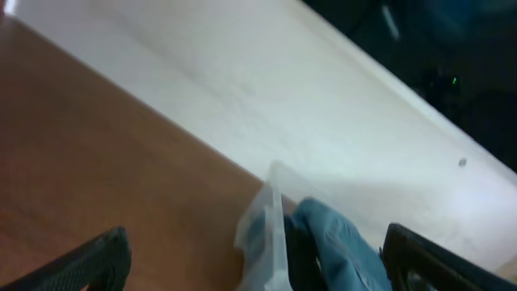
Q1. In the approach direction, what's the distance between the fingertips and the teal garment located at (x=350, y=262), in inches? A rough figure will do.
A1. Around 5 in

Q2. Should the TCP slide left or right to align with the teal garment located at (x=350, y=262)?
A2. Right

